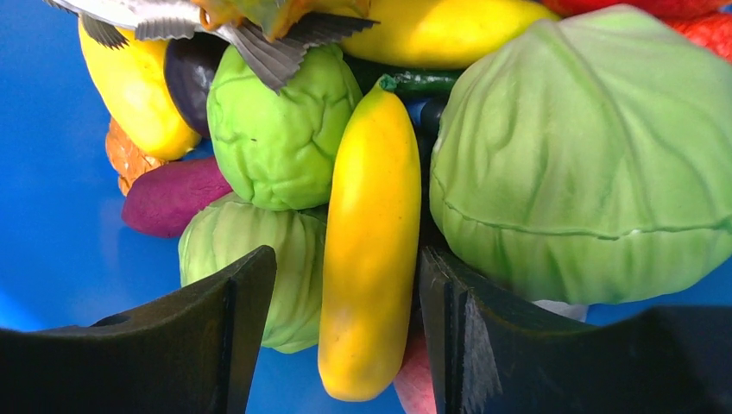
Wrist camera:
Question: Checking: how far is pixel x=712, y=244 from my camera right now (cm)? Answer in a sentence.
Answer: Pixel x=712, y=244 sits about 9.5 centimeters away.

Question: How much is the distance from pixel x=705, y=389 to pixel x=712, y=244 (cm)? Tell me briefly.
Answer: 8.9 centimeters or so.

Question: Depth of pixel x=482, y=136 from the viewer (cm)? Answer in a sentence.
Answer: Pixel x=482, y=136 sits about 10.6 centimeters away.

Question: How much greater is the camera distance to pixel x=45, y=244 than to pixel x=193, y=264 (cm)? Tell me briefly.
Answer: Something like 5.3 centimeters.

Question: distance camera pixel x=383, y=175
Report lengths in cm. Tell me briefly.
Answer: About 12.5 centimeters.

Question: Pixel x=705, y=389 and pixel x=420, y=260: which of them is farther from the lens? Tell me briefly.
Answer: Pixel x=420, y=260, by depth.

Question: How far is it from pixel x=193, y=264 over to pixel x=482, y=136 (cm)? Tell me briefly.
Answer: About 13.2 centimeters apart.

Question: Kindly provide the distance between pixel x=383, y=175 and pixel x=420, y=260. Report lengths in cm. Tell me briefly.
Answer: Roughly 3.2 centimeters in a straight line.

